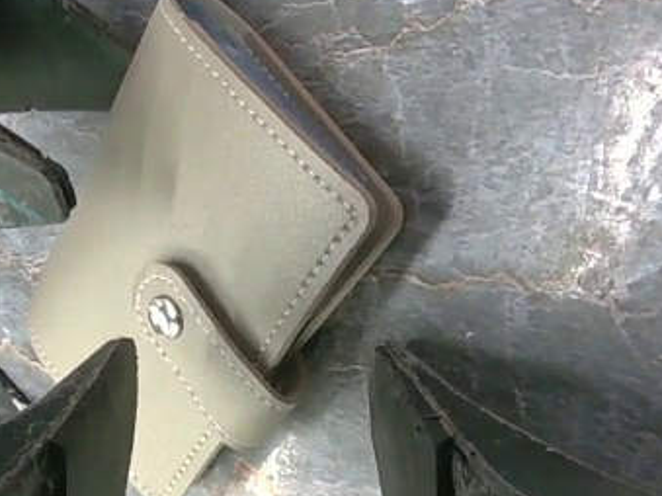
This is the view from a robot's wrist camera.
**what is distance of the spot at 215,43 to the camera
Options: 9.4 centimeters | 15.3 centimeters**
15.3 centimeters

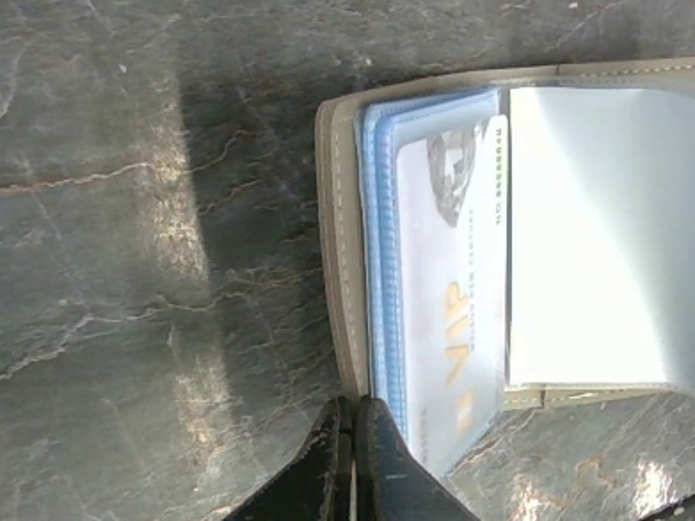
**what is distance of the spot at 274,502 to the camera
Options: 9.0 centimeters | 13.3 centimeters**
9.0 centimeters

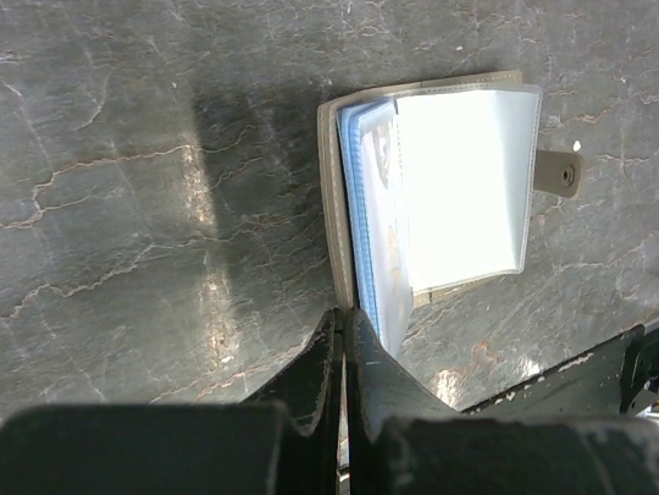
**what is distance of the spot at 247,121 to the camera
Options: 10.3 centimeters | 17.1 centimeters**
17.1 centimeters

